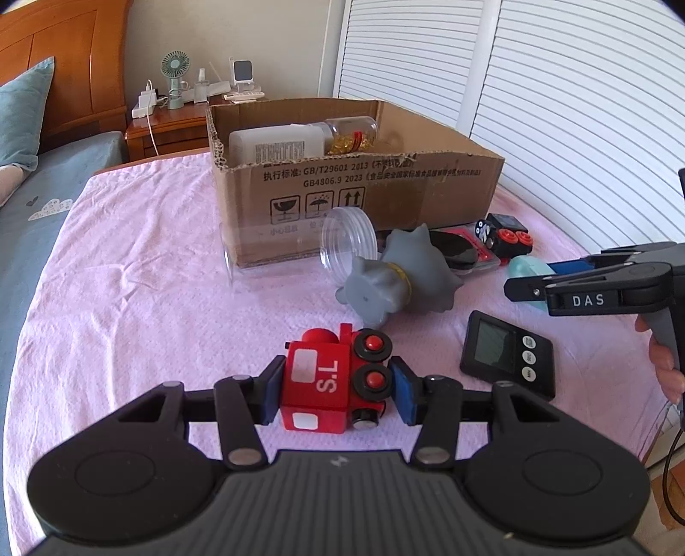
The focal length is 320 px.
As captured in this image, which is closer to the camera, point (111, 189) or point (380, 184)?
point (380, 184)

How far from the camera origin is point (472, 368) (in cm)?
17.0

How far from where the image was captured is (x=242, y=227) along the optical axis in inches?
7.76

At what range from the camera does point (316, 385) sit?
127 millimetres

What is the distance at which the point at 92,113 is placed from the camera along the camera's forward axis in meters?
0.680

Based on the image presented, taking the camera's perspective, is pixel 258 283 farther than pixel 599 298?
Yes

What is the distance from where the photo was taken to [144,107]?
2.472 ft

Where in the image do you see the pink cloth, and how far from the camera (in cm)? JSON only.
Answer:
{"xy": [141, 300], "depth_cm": 18.9}

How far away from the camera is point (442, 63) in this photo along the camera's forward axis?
655 millimetres

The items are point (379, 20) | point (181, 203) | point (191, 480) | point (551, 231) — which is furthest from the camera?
point (379, 20)

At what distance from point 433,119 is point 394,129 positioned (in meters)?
0.470

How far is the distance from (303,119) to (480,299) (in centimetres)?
33.1

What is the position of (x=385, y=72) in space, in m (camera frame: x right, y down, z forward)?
(0.160, -0.716, 0.879)

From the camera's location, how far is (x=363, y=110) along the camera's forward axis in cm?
42.0

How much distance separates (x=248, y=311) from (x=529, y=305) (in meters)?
0.216

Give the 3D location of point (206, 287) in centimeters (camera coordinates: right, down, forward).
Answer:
(-9.0, 0.0, 20.5)

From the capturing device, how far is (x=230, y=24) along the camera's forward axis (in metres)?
0.848

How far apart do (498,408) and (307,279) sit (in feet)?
0.539
